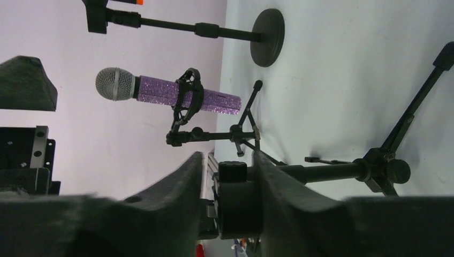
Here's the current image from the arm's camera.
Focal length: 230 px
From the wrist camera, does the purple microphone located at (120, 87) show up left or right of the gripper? left
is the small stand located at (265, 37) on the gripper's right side Yes
